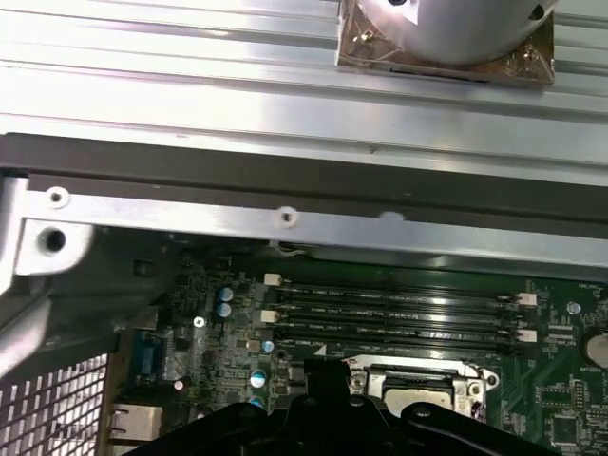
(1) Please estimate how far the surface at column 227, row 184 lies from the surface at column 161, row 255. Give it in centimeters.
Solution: 10.1 centimeters
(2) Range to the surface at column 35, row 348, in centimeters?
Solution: 9.1 centimeters
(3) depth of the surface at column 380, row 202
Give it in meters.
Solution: 0.084 meters
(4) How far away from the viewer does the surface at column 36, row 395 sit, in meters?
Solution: 0.133 meters
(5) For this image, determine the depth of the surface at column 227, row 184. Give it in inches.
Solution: 3.3 inches
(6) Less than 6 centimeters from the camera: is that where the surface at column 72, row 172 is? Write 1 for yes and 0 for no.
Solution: 0
